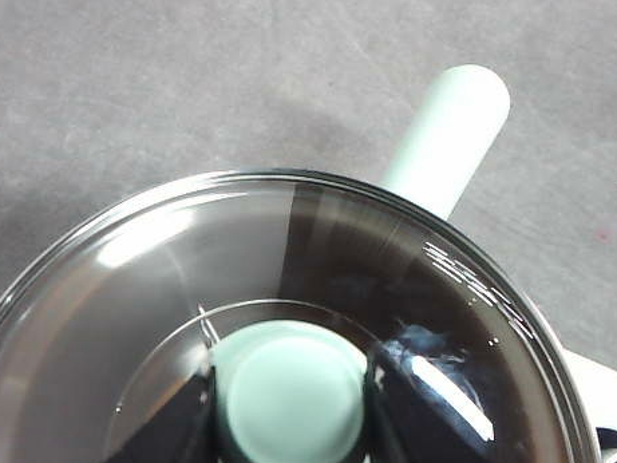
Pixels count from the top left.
Q: Depth-wise, the point at (83,162) or the point at (30,343): which comes first?
A: the point at (30,343)
Q: What's the depth to the point at (131,32)? In centimeters, please.
A: approx. 37.9 cm
Q: Please compute the straight-line distance between the point at (499,245) and the point at (495,171). In centimeters, please.
A: approx. 4.7 cm
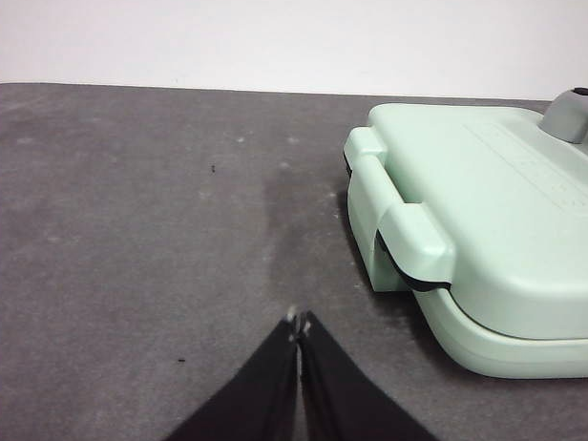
Q: Depth-wise, the point at (134,31) or the point at (509,259): which comes first?
A: the point at (509,259)
Q: What's the depth to the point at (426,134)? In centimeters, please.
A: approx. 33.3 cm
Q: Please compute the straight-line distance between the point at (514,118) and the point at (509,259). In centimeters, please.
A: approx. 21.6 cm
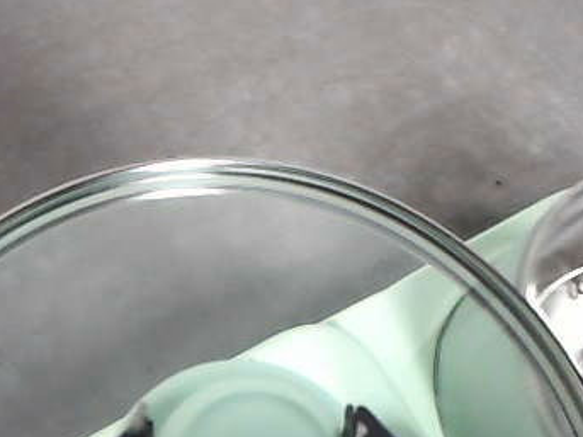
Q: What's the depth to the point at (9,425)? In centimeters, please.
A: approx. 35.8 cm
Q: Please compute the straight-line distance between the point at (483,414) and the point at (232,68). In centimeters, please.
A: approx. 24.6 cm
